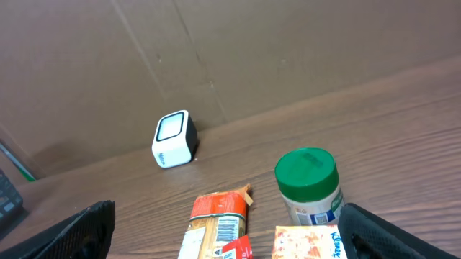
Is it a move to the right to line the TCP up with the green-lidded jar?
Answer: Yes
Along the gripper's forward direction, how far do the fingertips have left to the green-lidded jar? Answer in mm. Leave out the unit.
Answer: 135
